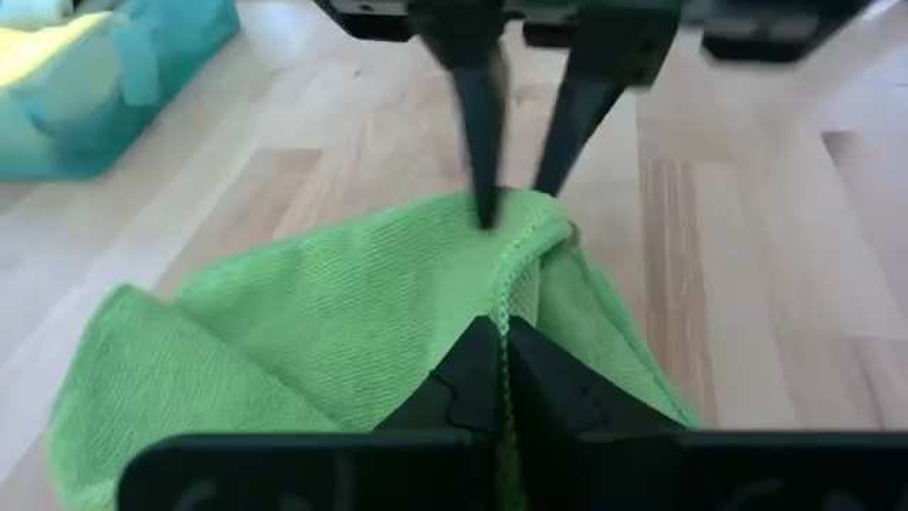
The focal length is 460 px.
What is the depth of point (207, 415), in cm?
16.3
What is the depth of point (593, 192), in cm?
23.7
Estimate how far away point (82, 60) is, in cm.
28.6
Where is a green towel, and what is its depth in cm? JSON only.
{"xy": [298, 338], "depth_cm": 18.9}
